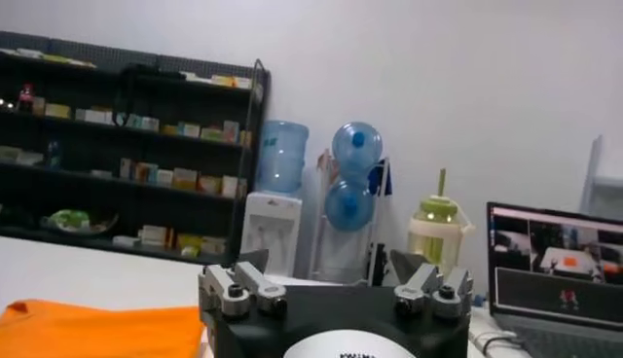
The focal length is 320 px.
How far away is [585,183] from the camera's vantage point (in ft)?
6.686

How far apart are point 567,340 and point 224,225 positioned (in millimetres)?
1806

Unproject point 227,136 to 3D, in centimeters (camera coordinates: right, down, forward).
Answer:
(-54.1, -26.9, 196.1)

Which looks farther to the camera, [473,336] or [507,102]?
[507,102]

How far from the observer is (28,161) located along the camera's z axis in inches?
77.15

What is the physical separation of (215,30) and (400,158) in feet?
4.781

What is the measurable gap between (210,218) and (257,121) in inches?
27.36

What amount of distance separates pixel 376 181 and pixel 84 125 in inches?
69.69

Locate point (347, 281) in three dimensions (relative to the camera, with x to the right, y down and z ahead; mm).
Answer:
(208, 660, 2076)

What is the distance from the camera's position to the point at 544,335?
57.9cm

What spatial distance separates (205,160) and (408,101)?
1365 mm

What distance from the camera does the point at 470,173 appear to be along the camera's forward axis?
2.052 meters

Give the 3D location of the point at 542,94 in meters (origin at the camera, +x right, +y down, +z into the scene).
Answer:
(1.456, -0.547, 2.020)

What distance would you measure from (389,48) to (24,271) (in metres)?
2.038

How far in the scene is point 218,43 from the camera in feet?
6.768

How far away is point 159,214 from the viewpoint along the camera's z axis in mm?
2057

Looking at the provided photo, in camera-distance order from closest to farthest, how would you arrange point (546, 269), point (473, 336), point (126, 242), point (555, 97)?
1. point (473, 336)
2. point (546, 269)
3. point (126, 242)
4. point (555, 97)

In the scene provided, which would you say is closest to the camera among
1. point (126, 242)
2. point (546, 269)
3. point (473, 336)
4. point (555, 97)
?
point (473, 336)

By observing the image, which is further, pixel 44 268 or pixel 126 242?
pixel 126 242

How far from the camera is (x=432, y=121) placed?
6.709ft

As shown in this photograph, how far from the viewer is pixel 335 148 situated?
171.5cm

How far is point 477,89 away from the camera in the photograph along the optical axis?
6.656 ft
